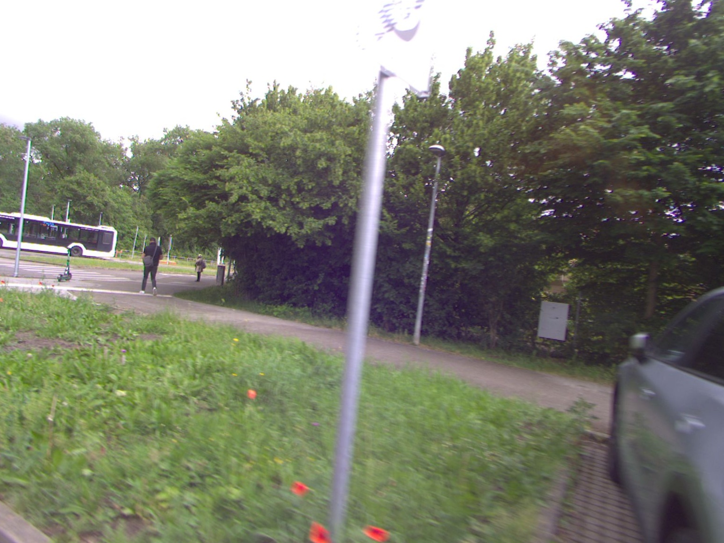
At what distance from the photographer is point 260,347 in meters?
6.68

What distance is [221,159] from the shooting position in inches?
543

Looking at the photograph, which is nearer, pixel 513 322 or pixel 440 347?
pixel 440 347

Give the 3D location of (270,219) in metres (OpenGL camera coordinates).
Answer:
(-2.19, 1.21, -11.02)

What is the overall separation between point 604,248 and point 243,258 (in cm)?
1089

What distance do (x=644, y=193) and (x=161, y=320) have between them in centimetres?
830

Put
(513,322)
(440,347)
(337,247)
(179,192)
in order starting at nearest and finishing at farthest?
(440,347)
(513,322)
(337,247)
(179,192)

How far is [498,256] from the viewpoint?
10.0 m

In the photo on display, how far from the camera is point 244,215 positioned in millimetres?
11369

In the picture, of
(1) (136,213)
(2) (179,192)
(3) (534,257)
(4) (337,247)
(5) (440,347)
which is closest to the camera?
(5) (440,347)

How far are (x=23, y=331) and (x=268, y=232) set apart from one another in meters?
5.72

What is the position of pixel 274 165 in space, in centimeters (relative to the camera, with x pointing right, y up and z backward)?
(-230, 265, -1209)

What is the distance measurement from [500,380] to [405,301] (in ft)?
14.2

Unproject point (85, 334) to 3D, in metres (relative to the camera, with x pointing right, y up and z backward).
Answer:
(-3.95, -0.87, -6.42)

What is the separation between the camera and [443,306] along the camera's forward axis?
38.8 ft

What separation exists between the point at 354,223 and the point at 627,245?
607cm

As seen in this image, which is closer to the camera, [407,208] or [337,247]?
[407,208]

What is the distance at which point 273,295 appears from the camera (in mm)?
13601

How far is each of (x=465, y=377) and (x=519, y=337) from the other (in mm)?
4258

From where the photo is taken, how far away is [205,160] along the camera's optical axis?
1335 cm

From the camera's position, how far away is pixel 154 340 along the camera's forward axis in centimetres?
692

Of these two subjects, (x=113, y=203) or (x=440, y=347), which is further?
(x=113, y=203)

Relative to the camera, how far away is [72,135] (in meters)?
77.3
